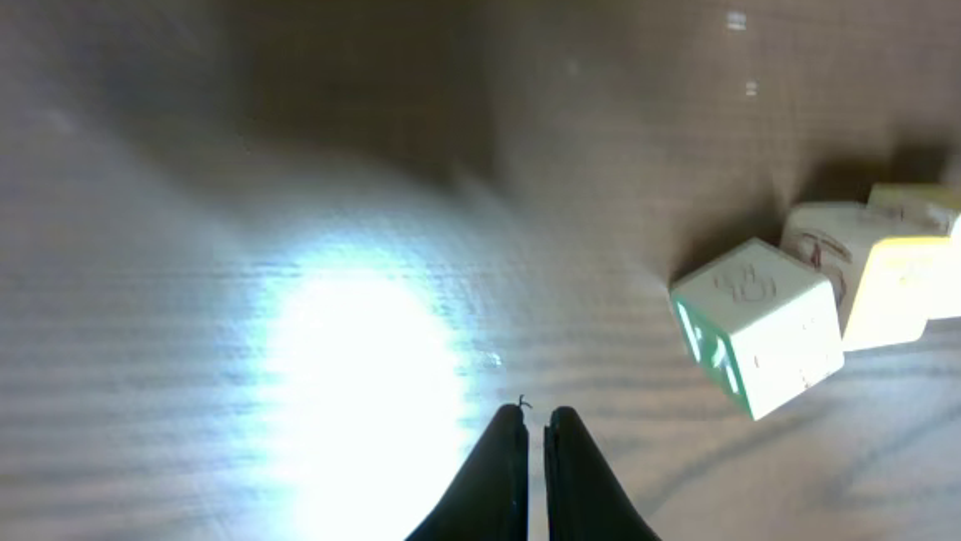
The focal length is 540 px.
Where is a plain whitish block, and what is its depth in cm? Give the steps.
Pixel: (753, 302)
Edges: (723, 257), (803, 389)
Span in pixels = sqrt((803 - 723)^2 + (389 - 257)^2) = 154 px
True span: about 4.0 cm
Depth = focal length * true span / span in pixels = 540 * 4.0 / 154 = 14.0 cm
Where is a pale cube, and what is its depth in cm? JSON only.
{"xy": [875, 252], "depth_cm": 13.3}
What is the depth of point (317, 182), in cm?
11.5
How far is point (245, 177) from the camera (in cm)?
11.0
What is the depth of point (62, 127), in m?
0.098
